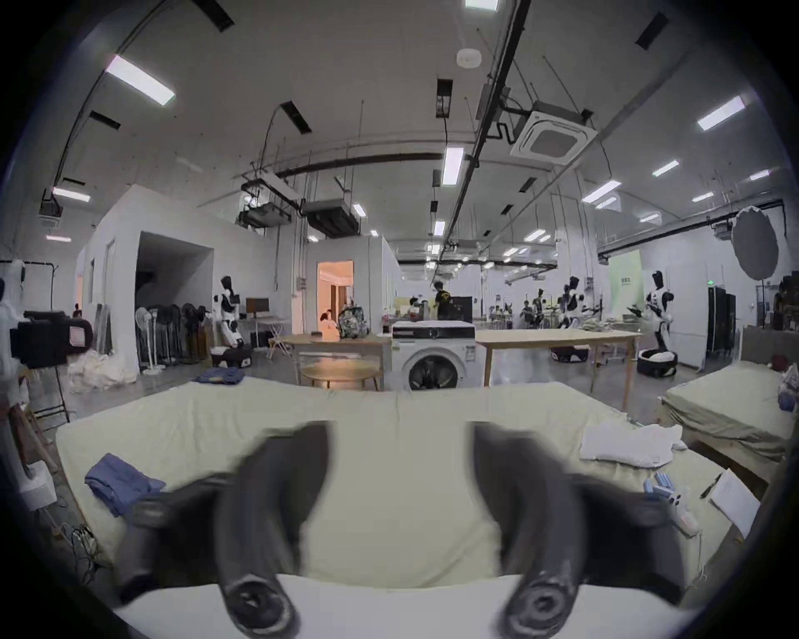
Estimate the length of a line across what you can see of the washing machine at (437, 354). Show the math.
Physical size ≈ 60.4 cm
Edges: (392, 356), (477, 353)
Size in pixels = √((477 − 392)² + (356 − 353)²) = 85 px
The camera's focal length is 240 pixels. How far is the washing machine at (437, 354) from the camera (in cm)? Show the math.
Depth = focal length × physical size ÷ size in pixels = 240 × 60.4 ÷ 85 = 170.5 cm
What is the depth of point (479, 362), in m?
1.624
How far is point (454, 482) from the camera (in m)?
0.455
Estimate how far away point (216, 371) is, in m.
1.087
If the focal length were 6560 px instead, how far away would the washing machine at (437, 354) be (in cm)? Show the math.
Depth = focal length × physical size ÷ size in pixels = 6560 × 60.4 ÷ 85 = 4661.5 cm
